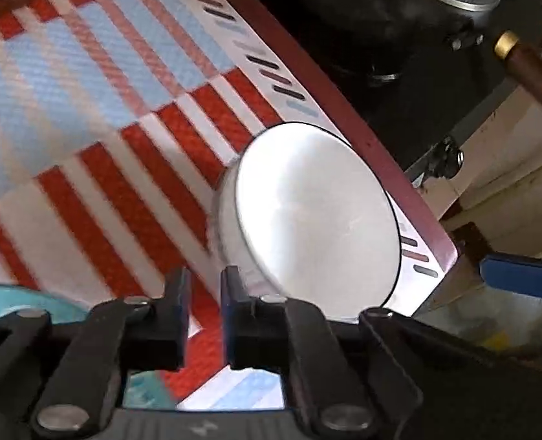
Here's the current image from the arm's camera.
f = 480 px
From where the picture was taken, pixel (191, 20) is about 37.1 cm away.
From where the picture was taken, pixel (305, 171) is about 27.6 cm away.
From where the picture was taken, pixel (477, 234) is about 132.3 cm away.
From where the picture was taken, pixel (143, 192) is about 31.1 cm away.
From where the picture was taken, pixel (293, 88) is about 38.4 cm away.
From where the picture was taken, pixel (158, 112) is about 33.4 cm away.
